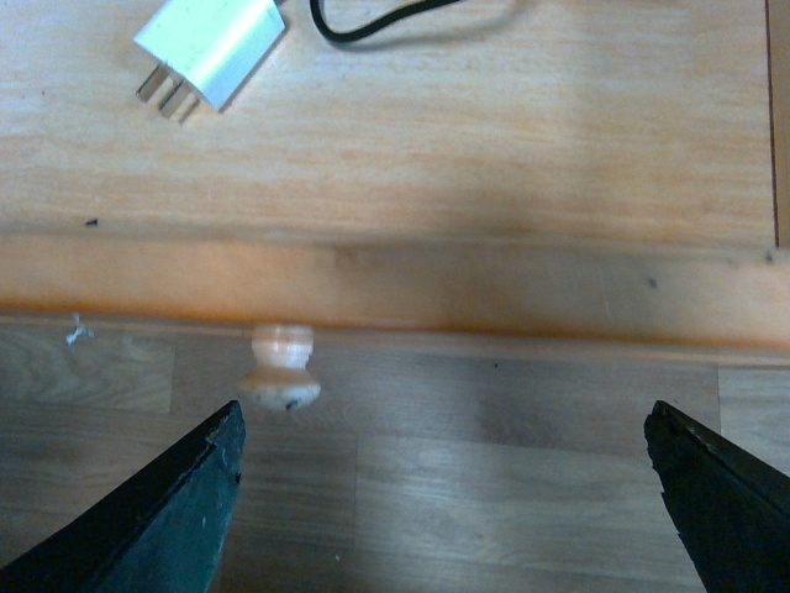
If the image is read out row by row starting from the top, is the round pale knob located at (280, 383) reached after the charger located at (206, 43)?
=> yes
Which of the round pale knob located at (280, 383) or the charger located at (206, 43) has the larger y coordinate if y increases downward in the image?
=> the round pale knob
